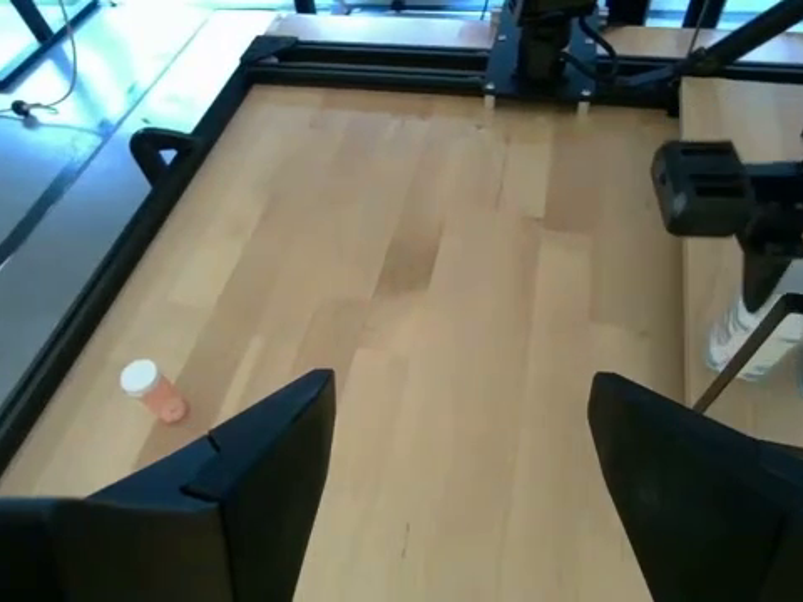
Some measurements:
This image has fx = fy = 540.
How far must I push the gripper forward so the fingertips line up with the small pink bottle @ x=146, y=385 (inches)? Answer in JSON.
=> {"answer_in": 9.5}
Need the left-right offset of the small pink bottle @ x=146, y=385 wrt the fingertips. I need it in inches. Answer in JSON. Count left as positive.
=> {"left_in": 7.9}
